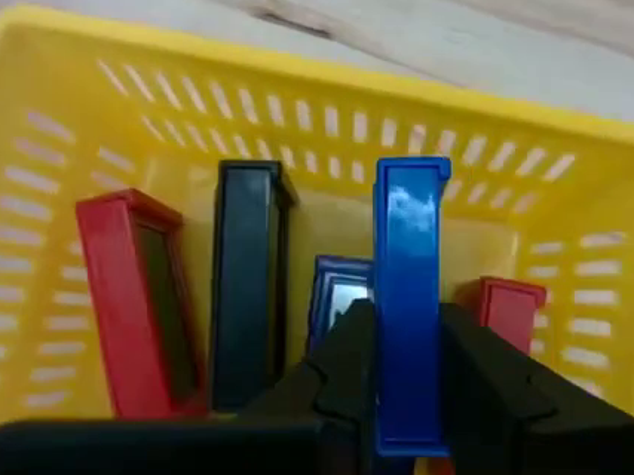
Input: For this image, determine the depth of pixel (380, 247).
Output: 10.1 cm
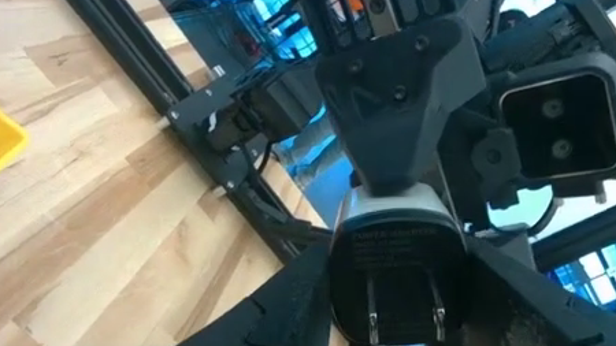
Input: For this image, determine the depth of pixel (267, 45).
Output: 294.0 cm
